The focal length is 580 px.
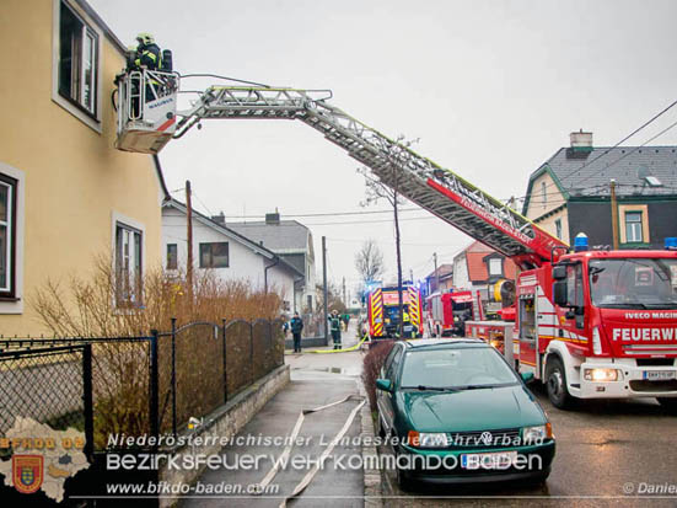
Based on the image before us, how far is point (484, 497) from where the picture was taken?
5812mm

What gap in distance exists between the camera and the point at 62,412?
4.79m

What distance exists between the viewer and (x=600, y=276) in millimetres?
9824

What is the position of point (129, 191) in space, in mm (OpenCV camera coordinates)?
(-3845, -1154, 10784)

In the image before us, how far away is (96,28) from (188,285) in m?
4.59

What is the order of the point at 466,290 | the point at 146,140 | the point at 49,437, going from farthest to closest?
1. the point at 466,290
2. the point at 146,140
3. the point at 49,437

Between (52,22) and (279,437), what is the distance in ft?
21.7

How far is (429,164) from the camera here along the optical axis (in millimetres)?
15566

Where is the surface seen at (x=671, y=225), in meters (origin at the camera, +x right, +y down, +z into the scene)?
(18.19, -1.54, 31.32)

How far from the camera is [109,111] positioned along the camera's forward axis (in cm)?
1004

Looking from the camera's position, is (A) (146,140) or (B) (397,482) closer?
(B) (397,482)

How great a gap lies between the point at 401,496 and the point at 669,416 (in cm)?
611

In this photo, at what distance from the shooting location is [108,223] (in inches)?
390

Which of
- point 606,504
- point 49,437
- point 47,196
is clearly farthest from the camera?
point 47,196

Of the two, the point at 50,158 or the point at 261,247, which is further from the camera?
the point at 261,247

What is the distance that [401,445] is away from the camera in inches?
240

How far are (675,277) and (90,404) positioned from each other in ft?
30.6

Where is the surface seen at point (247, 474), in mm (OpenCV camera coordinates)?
(-1032, 2501, 6626)

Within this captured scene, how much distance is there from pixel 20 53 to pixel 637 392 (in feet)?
33.5

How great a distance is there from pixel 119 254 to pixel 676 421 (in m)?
9.86

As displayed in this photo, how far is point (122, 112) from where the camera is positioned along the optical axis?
383 inches

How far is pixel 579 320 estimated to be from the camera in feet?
32.4

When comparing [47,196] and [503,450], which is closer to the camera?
[503,450]
